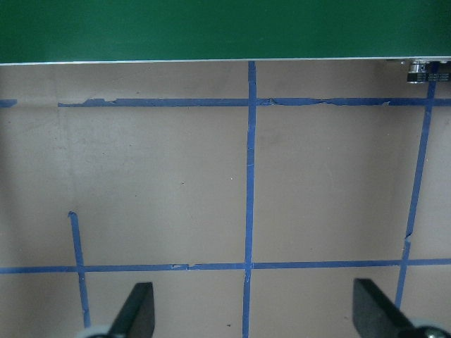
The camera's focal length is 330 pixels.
Question: From the fingertips, how far forward (along the gripper axis) is the blue tape grid at (x=249, y=176)? Use a full sentence.
Answer: Ignoring sideways offset, the blue tape grid at (x=249, y=176) is ahead of the fingertips along the gripper's axis by 296 mm.

Question: The blue tape grid at (x=249, y=176): how far above or below the gripper axis, as the wrist camera sees it? Use a full sentence.
Answer: In the gripper's frame, the blue tape grid at (x=249, y=176) sits relative to its pointing line, up or down, at 15 mm up.

